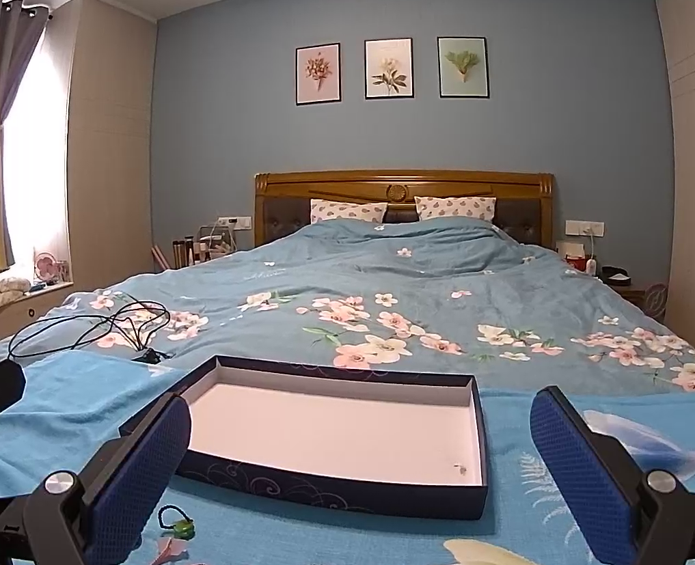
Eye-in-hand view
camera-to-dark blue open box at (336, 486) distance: 0.26 m
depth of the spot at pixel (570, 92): 2.04 m
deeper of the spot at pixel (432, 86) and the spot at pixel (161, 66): the spot at pixel (161, 66)
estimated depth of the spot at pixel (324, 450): 0.34 m
